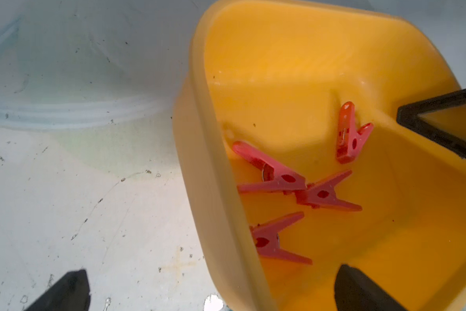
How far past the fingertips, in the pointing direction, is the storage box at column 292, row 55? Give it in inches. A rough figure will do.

around 5 inches

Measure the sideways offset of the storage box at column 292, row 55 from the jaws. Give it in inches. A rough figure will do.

right 2 inches

